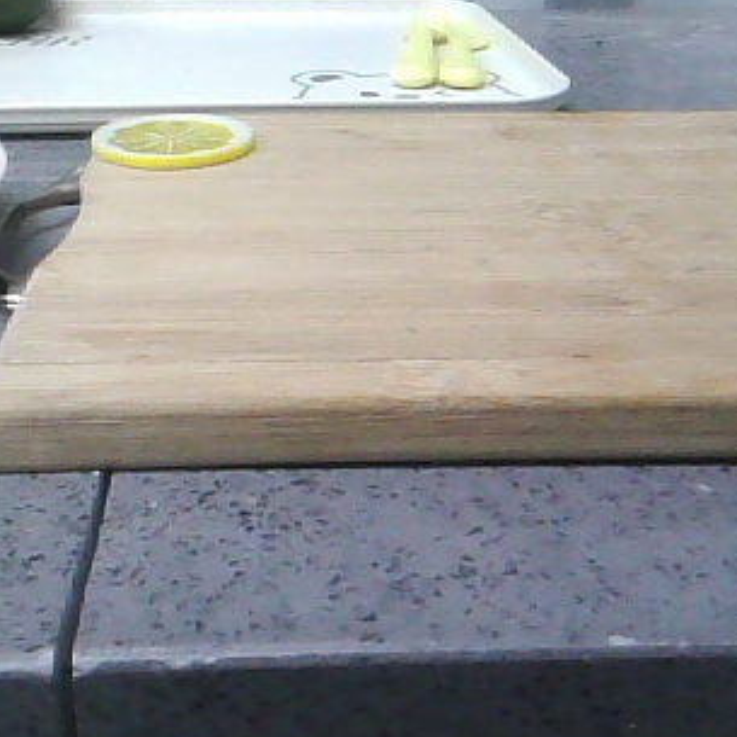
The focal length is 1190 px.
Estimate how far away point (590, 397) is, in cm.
25.5
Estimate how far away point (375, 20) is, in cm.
73.6
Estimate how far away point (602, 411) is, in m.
0.26
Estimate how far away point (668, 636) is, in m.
0.21
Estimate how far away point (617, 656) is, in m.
0.21
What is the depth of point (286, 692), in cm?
20.9
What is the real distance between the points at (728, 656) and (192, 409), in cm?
11.7
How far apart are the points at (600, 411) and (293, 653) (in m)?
0.09
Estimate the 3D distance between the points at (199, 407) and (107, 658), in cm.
6.4
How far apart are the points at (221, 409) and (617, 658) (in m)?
0.10
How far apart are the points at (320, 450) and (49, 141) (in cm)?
28.3
